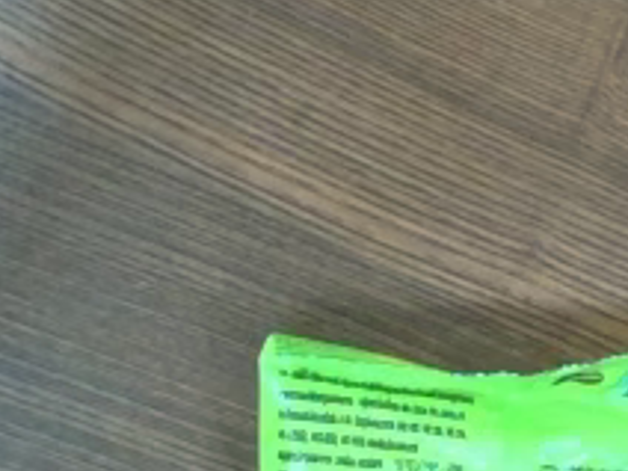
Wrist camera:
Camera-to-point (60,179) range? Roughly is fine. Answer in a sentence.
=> The range from the camera to point (60,179) is 0.26 metres.
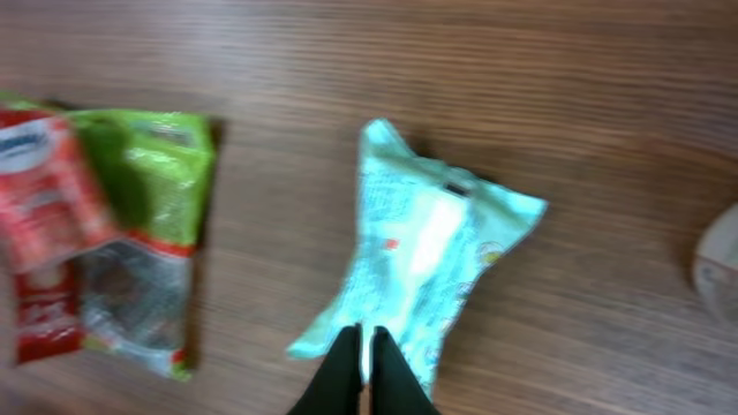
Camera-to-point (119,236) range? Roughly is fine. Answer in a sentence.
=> The range from the camera to point (119,236) is 0.21 metres.
